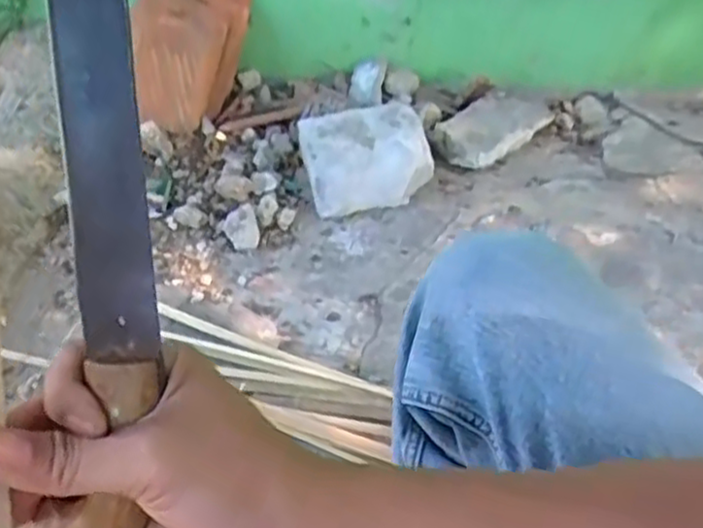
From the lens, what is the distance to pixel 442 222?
129.7 centimetres

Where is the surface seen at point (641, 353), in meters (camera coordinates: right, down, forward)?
(0.168, 0.052, 0.425)

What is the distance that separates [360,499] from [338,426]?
25.12 inches

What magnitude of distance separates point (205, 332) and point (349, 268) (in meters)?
0.27

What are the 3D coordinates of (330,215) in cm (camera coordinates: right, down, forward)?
(-3.9, -8.9, 135.2)

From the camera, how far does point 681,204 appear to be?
125.8cm

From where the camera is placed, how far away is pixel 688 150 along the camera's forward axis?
1379mm

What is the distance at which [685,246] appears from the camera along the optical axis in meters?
1.17

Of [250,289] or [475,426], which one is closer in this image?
[475,426]

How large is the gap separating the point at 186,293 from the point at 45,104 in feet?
1.75

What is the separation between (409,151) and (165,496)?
3.731 ft

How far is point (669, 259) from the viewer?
3.772ft

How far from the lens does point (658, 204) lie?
126.2 cm

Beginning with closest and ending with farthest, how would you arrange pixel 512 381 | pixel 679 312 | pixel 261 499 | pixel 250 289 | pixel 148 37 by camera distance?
pixel 261 499 < pixel 512 381 < pixel 679 312 < pixel 250 289 < pixel 148 37

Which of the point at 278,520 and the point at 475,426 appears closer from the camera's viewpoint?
the point at 278,520

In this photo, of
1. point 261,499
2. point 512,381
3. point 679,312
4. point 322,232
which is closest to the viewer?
point 261,499

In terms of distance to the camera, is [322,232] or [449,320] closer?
[449,320]

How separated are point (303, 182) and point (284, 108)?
201 millimetres

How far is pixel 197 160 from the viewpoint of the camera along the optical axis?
1452mm

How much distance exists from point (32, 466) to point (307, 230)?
1089 millimetres

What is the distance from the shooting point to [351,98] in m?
1.60

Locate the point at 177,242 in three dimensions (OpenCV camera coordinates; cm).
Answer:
(-30.8, -3.9, 129.5)

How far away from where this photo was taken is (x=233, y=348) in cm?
106.5
